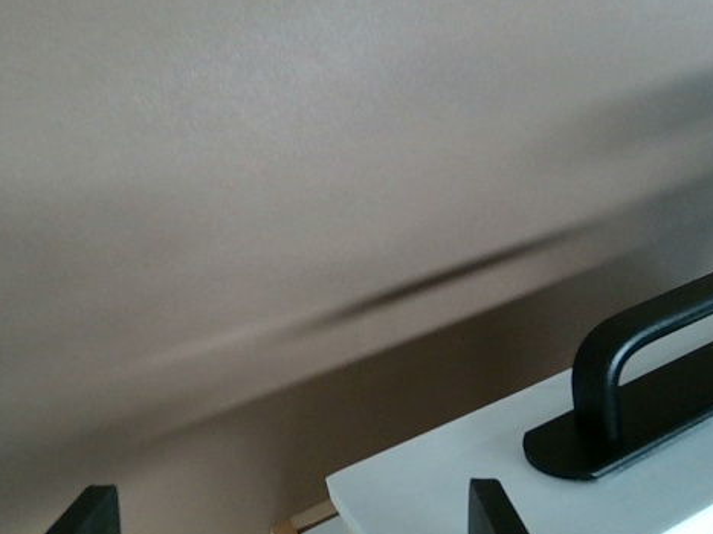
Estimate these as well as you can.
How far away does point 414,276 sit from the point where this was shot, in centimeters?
About 32.8 centimeters.
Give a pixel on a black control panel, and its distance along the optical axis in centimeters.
No black control panel visible.
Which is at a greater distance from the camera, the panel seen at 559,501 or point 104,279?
Point 104,279.
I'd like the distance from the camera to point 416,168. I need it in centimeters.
About 31.6 centimeters.
